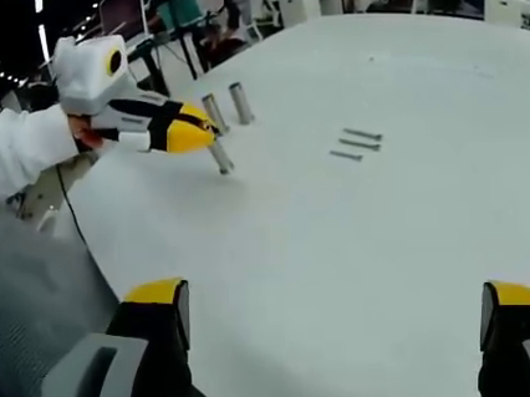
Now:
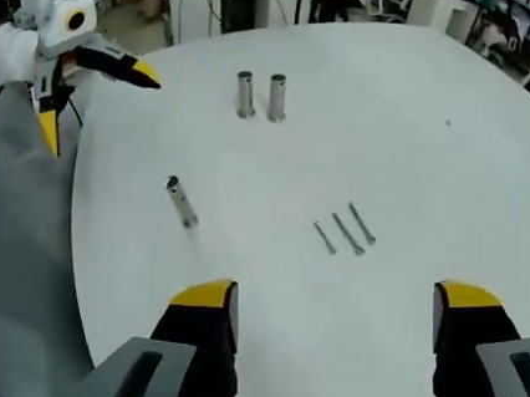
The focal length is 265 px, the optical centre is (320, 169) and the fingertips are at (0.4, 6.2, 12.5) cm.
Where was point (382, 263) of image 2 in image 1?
[397, 145]
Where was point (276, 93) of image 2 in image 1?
[240, 99]
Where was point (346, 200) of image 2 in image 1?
[341, 128]
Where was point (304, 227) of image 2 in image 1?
[325, 156]
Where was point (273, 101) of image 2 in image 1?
[239, 107]
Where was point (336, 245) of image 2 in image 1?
[357, 153]
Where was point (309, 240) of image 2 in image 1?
[334, 160]
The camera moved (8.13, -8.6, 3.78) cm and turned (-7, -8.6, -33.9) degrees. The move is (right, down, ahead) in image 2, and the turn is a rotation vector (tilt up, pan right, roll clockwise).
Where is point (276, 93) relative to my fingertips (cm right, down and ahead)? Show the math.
In image 1: (240, 99)
Lens distortion: small
Corrected for the turn = (240, 99) rotated by (7, 8.6, 33.9) degrees = (340, 44)
Disparity in x = 340 - 276 = 64 px
Pixels from centre = 340 - 320 = 20 px
Depth = (focal length * move right - pixels from centre * move ahead) / disparity = (265 * 8.13 - 20 * 3.78) / 64 = (2154.45 - 75.6) / 64 = 2078.85 / 64 = 32.5 cm
Right of the camera: about -5.6 cm
Down from the camera: about -9.6 cm
Offset = (right, down, depth) - fingertips = (-5.6, -9.6, 32.5) - (0.4, 6.2, 12.5) = (-6.0, -15.8, 20.0) cm
Is that point where the fingertips would close? no
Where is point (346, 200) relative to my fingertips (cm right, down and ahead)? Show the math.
In image 1: (341, 128)
Lens distortion: small
Corrected for the turn = (341, 128) rotated by (7, 8.6, 33.9) degrees = (411, 126)
Disparity in y = 126 - 200 = -74 px
Pixels from centre = 126 - 169 = -43 px
Depth = (focal length * move down - pixels from centre * move ahead) / disparity = (265 * (-8.6) - (-43) * 3.78) / (-74) = (-2279 - (-162.54)) / (-74) = -2116.46 / (-74) = 28.6 cm
Right of the camera: about 2.8 cm
Down from the camera: about 3.5 cm
Offset = (right, down, depth) - fingertips = (2.8, 3.5, 28.6) - (0.4, 6.2, 12.5) = (2.4, -2.7, 16.1) cm
Is that point where the fingertips would close? no
